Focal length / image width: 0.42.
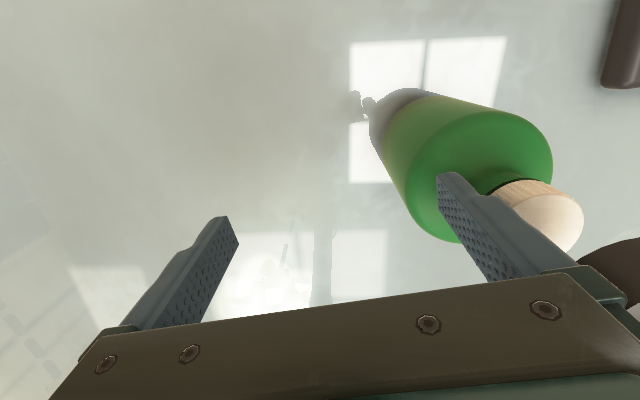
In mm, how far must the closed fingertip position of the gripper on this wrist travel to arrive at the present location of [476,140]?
91

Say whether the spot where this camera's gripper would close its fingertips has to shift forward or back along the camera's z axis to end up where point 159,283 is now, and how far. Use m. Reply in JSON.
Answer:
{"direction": "back", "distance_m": 0.041}

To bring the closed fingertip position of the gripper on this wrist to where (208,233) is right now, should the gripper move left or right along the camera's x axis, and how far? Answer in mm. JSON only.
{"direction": "left", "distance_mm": 60}

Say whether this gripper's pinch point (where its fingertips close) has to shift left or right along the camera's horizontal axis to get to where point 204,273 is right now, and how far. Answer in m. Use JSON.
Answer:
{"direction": "left", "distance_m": 0.055}

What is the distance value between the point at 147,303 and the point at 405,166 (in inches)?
6.17

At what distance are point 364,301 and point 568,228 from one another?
0.394 feet

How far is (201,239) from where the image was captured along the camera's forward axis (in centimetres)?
13.6

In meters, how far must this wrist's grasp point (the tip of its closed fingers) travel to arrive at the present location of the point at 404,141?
0.089

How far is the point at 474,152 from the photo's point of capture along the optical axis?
0.159 meters

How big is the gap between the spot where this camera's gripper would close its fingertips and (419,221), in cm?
7.1

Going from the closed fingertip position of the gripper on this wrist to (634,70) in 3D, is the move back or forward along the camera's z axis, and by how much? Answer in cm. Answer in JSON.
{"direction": "forward", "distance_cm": 6.5}

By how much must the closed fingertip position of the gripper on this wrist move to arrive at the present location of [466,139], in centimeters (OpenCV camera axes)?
(7.7, -4.0, 0.8)

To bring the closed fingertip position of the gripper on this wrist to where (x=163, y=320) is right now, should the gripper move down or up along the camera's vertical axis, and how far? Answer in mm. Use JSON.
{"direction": "down", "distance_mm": 34}

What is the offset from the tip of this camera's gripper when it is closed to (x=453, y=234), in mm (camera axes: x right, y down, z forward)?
(81, 16, 33)

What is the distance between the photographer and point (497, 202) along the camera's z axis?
0.106 metres

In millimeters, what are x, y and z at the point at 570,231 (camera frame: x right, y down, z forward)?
(112, 14, 128)

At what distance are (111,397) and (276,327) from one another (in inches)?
1.35

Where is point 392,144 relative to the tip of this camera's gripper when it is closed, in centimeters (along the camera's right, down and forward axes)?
(5.3, -5.1, 7.6)

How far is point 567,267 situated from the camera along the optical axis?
0.073 metres

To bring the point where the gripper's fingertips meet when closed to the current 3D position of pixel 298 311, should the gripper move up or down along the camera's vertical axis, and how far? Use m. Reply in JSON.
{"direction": "down", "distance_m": 0.019}
